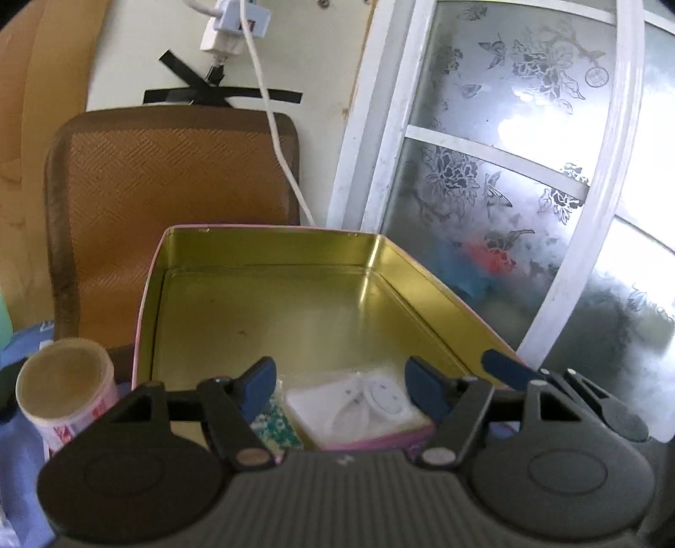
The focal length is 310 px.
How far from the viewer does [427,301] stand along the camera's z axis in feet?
1.236

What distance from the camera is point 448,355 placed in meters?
0.334

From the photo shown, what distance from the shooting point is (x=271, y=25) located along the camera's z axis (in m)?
0.316

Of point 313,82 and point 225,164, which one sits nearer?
point 225,164

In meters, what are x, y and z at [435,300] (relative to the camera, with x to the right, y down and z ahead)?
(0.107, 0.012, 0.361)

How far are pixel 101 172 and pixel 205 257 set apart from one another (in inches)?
7.03

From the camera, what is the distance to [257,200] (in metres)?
0.422

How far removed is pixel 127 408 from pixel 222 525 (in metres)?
0.054

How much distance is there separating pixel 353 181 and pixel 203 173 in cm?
26.2

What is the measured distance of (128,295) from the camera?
32.6 centimetres

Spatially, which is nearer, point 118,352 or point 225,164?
point 118,352

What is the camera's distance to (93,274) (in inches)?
11.51

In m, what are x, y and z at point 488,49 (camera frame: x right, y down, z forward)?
(0.212, -0.358, 0.327)

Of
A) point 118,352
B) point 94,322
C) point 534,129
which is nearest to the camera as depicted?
point 118,352

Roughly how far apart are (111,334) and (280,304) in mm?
210

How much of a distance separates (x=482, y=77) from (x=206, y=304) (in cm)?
48.7

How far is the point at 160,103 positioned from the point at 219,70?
0.286 ft

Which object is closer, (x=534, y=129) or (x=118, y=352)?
(x=118, y=352)

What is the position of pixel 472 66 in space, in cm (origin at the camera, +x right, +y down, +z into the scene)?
(19.1, -33.7, 35.6)

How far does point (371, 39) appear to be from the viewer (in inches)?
16.01

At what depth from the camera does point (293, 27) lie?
337mm

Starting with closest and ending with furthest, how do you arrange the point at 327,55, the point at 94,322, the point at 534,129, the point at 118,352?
the point at 118,352 → the point at 94,322 → the point at 534,129 → the point at 327,55

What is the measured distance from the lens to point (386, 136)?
48.7cm
